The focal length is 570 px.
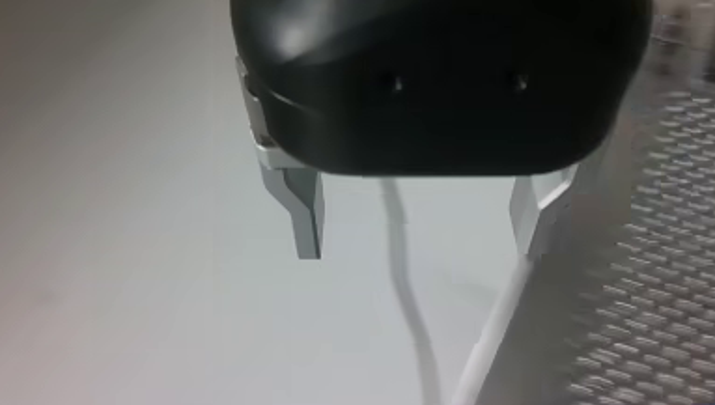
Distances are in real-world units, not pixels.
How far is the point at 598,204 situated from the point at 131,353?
0.367 metres

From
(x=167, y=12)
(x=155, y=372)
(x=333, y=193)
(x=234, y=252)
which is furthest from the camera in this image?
(x=167, y=12)

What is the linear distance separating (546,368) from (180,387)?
24.6 cm

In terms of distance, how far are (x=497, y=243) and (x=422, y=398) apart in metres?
0.134

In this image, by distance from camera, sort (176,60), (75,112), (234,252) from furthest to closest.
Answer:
(176,60)
(75,112)
(234,252)

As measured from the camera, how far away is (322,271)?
0.427m

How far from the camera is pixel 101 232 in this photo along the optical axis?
462mm

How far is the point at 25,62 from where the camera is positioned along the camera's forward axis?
1.946 ft

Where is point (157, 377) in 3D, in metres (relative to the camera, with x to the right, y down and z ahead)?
(-0.136, 0.119, 0.387)

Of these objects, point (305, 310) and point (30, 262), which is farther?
point (30, 262)

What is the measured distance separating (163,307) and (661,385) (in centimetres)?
34.8

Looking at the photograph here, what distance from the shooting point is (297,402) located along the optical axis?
14.58 inches

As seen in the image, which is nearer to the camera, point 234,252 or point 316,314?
point 316,314

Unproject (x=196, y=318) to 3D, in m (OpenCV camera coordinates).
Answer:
(-0.116, 0.084, 0.411)

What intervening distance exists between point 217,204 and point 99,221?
0.310 feet

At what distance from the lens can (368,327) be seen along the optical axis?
39.9 centimetres

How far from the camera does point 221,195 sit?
1.566 feet

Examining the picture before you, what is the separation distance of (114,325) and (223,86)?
0.250 meters

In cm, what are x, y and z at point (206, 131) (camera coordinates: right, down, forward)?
(-13.6, -6.4, 52.1)

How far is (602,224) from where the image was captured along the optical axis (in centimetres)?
43.5

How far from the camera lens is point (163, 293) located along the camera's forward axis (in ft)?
1.391

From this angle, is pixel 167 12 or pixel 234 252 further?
pixel 167 12

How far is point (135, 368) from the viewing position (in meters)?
0.392
